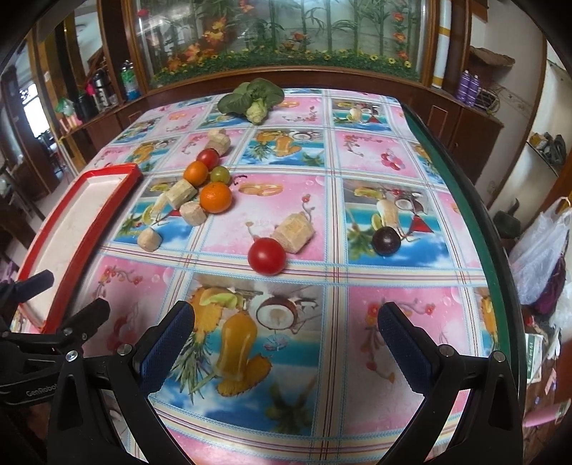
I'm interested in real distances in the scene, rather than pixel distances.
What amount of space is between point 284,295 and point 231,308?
4.5 cm

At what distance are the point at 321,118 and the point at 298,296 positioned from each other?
1.184 feet

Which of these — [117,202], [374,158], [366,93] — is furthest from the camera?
[366,93]

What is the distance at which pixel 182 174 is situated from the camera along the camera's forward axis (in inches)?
11.48

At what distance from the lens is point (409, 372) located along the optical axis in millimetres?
65

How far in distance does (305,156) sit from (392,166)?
0.427 feet

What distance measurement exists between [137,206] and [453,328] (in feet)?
1.311

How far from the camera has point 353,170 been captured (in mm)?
277

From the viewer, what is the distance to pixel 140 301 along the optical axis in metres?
0.175

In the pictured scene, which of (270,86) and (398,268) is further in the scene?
(270,86)

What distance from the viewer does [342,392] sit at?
125mm

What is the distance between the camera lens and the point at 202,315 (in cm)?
16.8

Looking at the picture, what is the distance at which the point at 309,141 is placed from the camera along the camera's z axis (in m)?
0.329

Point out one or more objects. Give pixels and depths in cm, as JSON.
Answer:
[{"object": "dark plum", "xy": [386, 241], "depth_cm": 18.4}]

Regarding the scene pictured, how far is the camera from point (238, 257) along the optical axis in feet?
0.666

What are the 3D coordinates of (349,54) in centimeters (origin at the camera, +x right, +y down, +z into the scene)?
(35.8, -101.1, 85.1)

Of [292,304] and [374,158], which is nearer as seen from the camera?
[292,304]

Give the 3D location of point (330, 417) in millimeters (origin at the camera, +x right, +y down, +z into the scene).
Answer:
(33, 125, 114)
